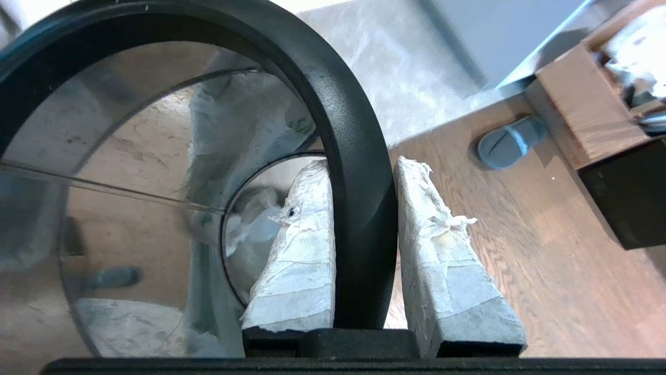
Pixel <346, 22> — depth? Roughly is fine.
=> Approximately 1082 millimetres.
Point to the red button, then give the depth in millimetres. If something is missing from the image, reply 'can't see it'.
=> can't see it
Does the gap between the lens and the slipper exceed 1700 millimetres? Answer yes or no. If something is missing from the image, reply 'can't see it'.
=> No
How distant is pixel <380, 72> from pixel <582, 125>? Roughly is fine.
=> About 597 millimetres apart.
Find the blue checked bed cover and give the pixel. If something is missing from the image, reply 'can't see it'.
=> can't see it
